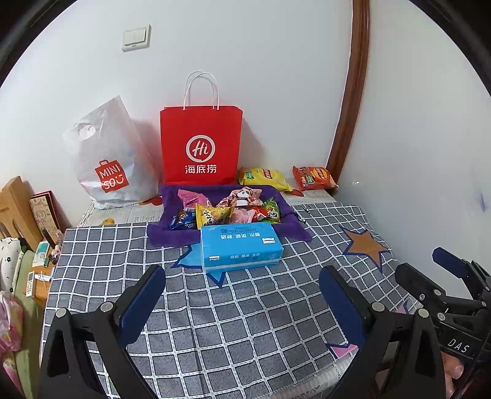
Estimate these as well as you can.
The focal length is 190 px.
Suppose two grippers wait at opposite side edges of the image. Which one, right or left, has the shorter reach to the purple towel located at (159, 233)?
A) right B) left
B) left
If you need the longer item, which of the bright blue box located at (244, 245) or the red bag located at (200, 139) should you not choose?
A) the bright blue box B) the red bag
A) the bright blue box
